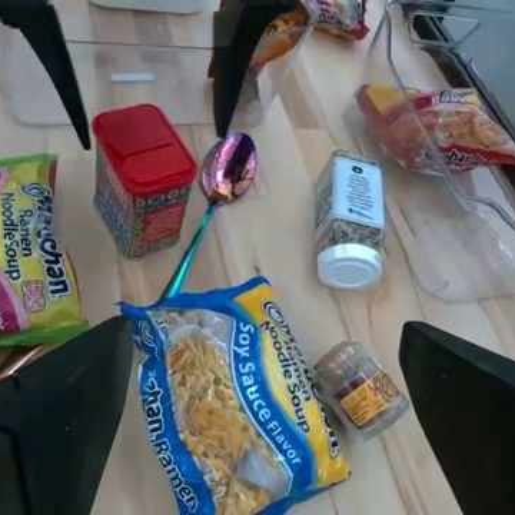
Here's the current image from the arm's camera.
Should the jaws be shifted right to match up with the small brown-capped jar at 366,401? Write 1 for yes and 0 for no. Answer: 1
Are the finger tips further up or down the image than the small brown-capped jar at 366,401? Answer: In the image, the finger tips appear further up.
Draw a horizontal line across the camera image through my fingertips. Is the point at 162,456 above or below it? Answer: In the camera image, the point at 162,456 is below the fingertips.
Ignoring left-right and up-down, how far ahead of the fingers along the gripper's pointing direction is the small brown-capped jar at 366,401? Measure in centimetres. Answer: Roughly 13.4cm ahead of the tips.
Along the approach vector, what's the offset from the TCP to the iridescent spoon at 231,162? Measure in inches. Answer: 10.9in ahead.
